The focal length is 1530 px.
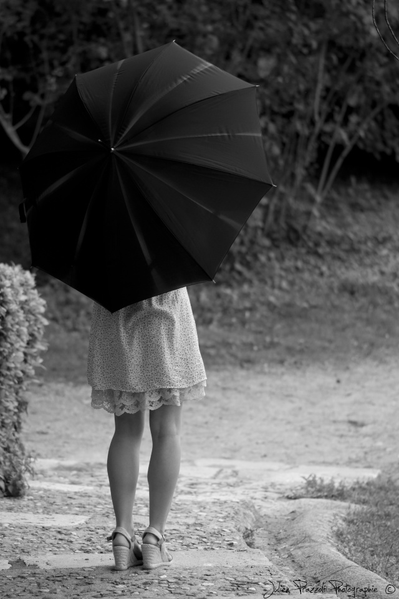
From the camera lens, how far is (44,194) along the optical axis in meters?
6.02

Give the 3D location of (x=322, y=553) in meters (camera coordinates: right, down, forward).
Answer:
(0.51, 1.06, 6.41)

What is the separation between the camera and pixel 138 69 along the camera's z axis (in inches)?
237

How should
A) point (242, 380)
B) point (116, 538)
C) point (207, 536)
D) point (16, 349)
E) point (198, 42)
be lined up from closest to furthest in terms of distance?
point (116, 538) → point (207, 536) → point (16, 349) → point (242, 380) → point (198, 42)

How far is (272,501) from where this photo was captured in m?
9.02

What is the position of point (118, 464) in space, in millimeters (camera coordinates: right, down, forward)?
(-313, 639, 5930)

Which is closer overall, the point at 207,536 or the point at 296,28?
the point at 207,536

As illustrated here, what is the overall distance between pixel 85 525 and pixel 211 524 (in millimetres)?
617

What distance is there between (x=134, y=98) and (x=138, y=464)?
142cm

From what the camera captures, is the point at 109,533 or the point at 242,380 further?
the point at 242,380

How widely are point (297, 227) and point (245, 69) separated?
3.93m

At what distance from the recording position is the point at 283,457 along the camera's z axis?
39.1ft

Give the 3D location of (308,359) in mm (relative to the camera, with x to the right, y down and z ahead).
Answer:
(1280, 696, 17891)

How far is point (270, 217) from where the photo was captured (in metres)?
25.6

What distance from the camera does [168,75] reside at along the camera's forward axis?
5.97 m

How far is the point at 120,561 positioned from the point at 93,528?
1616mm

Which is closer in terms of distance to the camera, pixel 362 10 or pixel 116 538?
pixel 116 538

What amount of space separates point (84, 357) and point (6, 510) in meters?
9.77

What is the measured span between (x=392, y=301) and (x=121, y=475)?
17.5 metres

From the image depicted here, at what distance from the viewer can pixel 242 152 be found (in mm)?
5965

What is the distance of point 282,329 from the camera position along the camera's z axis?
20297mm

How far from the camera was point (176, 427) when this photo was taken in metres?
6.00

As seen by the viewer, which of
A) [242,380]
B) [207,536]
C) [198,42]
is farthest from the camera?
[198,42]
